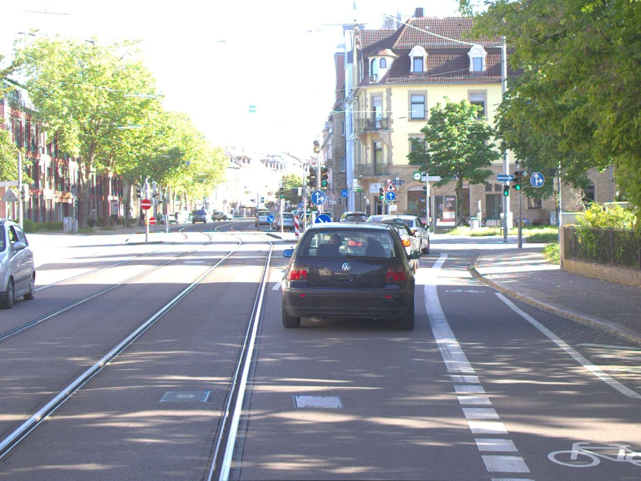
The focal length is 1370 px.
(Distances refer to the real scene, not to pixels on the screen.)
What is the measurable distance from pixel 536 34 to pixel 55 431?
13.0 m

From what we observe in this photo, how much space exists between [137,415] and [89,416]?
15.1 inches

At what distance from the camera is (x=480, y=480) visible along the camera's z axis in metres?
7.97

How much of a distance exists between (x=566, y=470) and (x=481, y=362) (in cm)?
584

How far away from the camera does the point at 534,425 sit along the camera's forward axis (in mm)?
10083

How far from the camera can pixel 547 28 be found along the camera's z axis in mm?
19680

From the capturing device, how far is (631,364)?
14.0m

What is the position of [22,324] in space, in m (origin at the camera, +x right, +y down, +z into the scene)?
(-4.11, 1.15, 18.93)

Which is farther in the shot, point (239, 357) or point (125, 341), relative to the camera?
point (125, 341)

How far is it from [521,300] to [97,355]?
37.1 feet

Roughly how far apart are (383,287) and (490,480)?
883cm

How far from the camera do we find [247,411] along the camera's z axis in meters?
10.6

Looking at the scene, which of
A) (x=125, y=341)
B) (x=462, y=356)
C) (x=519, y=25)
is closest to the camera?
(x=462, y=356)

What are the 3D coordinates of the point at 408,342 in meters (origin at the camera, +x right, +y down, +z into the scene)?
(1.05, 1.20, 16.31)

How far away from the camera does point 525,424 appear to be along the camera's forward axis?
10232mm

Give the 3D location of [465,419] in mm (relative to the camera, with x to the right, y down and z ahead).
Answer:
(1084, 1323, 10257)

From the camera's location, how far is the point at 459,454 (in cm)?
878

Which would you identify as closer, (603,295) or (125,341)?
(125,341)

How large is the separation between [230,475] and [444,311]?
13.2m

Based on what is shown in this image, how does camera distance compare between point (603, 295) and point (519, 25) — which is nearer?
point (519, 25)

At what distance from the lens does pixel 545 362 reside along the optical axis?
1418 centimetres

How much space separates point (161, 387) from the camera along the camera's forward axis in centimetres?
1211

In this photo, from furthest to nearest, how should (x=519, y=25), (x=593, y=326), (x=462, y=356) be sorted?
(x=519, y=25), (x=593, y=326), (x=462, y=356)
